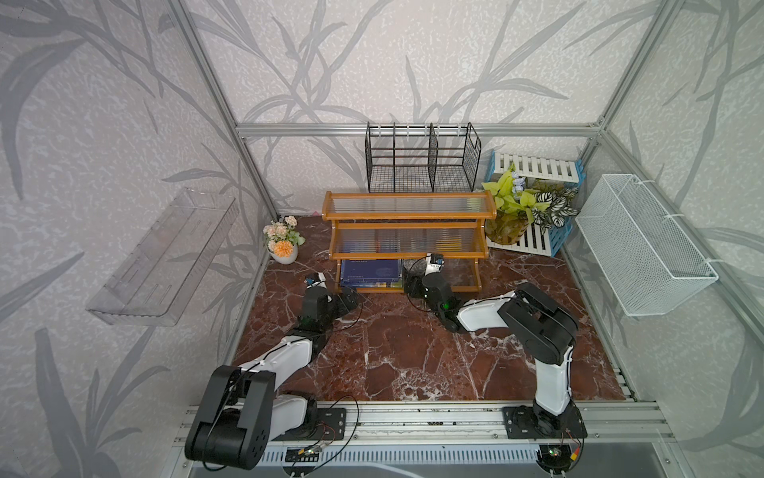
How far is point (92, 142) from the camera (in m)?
0.541
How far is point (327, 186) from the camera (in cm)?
116.8
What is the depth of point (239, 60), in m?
0.819
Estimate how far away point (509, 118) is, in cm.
96.3
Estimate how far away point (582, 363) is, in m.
0.854
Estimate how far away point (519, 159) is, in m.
1.022
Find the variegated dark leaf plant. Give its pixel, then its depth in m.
(558, 197), 0.913 m
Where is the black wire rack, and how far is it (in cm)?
(400, 157), 107.1 cm
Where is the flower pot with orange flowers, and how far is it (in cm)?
(283, 242), 99.7 cm
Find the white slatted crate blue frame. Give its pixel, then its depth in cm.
(536, 171), 98.7 cm
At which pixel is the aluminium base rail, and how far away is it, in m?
(628, 420), 0.771 m
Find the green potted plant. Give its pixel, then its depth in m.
(509, 222), 1.073 m
